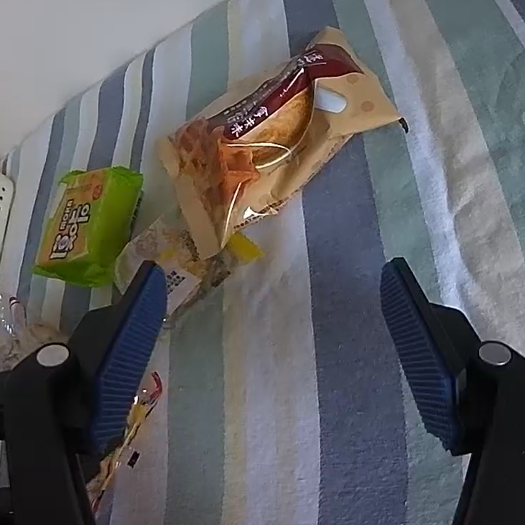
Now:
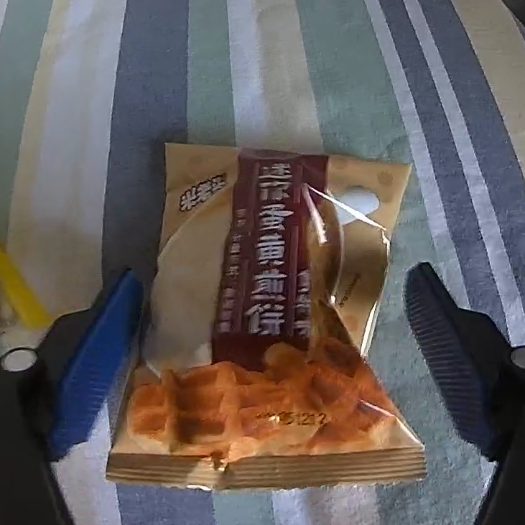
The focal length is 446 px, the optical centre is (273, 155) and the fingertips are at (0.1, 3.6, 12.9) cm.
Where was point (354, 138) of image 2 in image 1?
[483, 64]
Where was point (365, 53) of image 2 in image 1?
[478, 1]
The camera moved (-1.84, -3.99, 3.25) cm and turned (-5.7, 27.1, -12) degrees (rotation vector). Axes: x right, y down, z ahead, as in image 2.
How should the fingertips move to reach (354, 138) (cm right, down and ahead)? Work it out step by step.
Match in image 1: (483, 64)
Lens distortion: large, but it mostly cancels out here
Without the rotation = (483, 64) rotated by (5.7, -27.1, 12) degrees = (279, 49)
Parallax in y = 49 - 138 = -89 px
Pixels from centre = 49 - 155 = -106 px
Depth = (focal length * move down - pixels from centre * move ahead) / parallax = (446 * (-3.99) - (-106) * 3.25) / (-89) = (-1779.54 - (-344.5)) / (-89) = -1435.04 / (-89) = 16.1 cm
Right of the camera = (x - centre x) * depth / focal length = (354 - 273) * 16.1 / 446 = 2.9 cm
Down from the camera = (y - centre y) * depth / focal length = (138 - 155) * 16.1 / 446 = -0.6 cm
Offset = (right, down, depth) - fingertips = (2.9, -0.6, 16.1) - (0.1, 3.6, 12.9) = (2.8, -4.2, 3.2) cm
If I closed now, would that point be between the fingertips? no
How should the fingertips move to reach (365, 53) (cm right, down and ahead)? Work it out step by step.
Match in image 1: (478, 1)
Lens distortion: too large to triangulate
Depth by eye: about 17.6 cm
Right of the camera: about 3.8 cm
Down from the camera: about -4.1 cm
Offset = (right, down, depth) - fingertips = (3.8, -4.1, 17.6) - (0.1, 3.6, 12.9) = (3.7, -7.7, 4.7) cm
If I closed now, would that point be between the fingertips? no
